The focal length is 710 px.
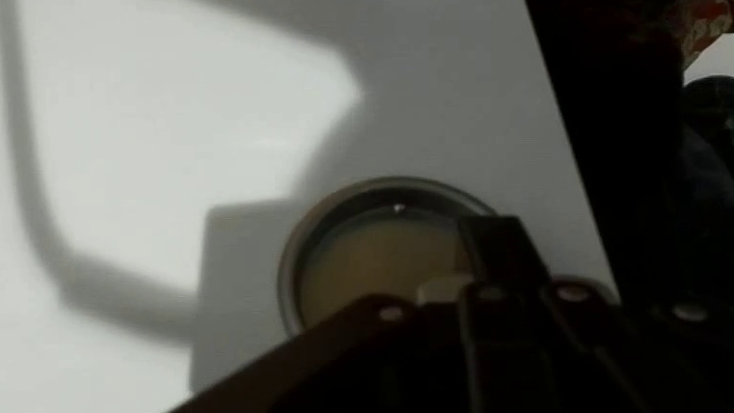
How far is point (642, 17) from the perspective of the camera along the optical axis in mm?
639

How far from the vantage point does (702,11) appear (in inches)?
26.10

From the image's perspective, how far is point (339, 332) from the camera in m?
0.114

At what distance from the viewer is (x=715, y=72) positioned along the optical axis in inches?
30.18

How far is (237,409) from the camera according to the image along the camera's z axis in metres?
0.096

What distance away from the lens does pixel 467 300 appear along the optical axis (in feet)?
0.411

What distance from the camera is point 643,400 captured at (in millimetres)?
92

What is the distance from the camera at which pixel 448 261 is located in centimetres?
18.9
